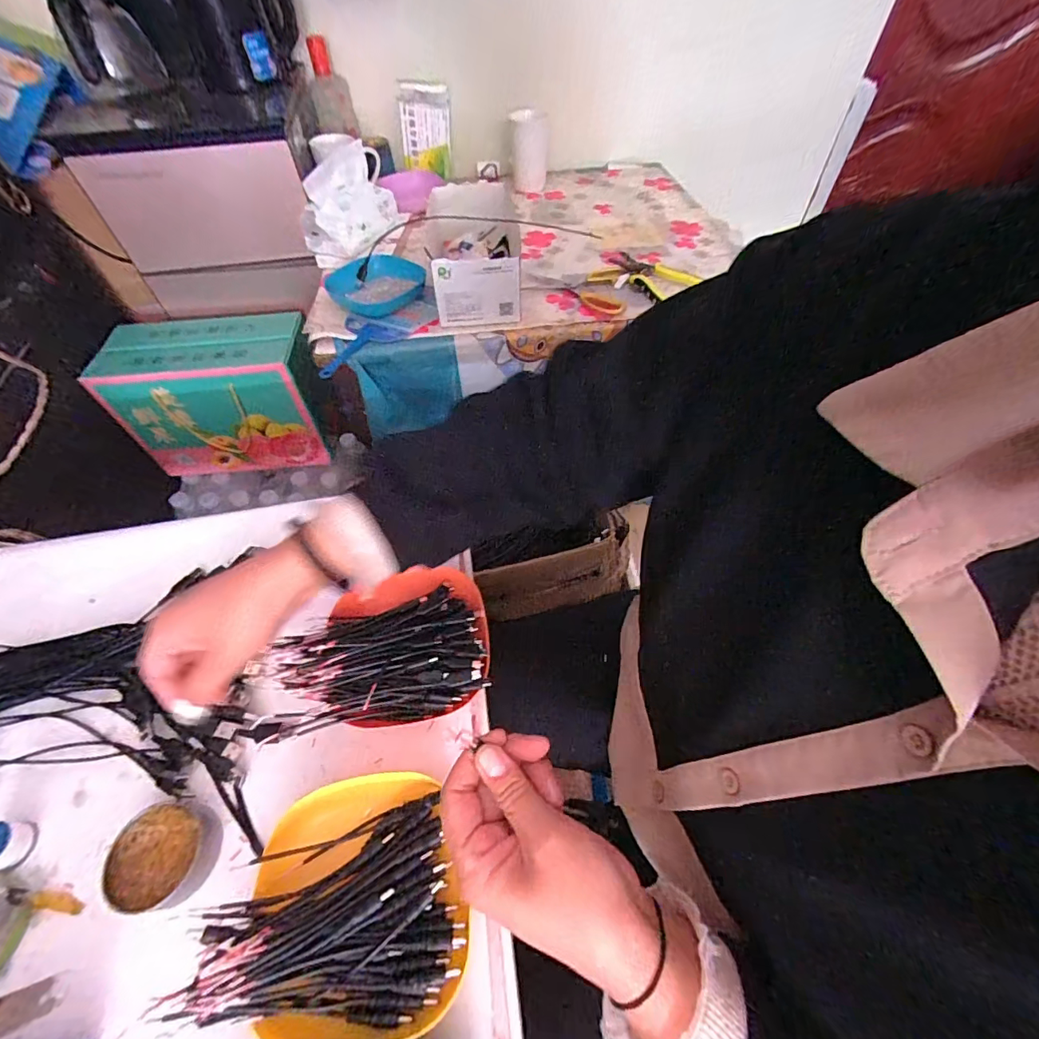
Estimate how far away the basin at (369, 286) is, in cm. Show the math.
Opposite edges: (323, 285), (425, 285)
Actual size ≈ 16.1 cm
Size in pixels = 425 - 323 = 102 px
Focal length ≈ 470 px
Depth = focal length * actual size / size in pixels = 470 * 16.1 / 102 = 74.2 cm
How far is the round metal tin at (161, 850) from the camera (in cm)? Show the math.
Opposite edges: (106, 857), (218, 857)
Actual size ≈ 8.1 cm
Size in pixels = 218 - 106 = 112 px
Depth = focal length * actual size / size in pixels = 470 * 8.1 / 112 = 34.0 cm
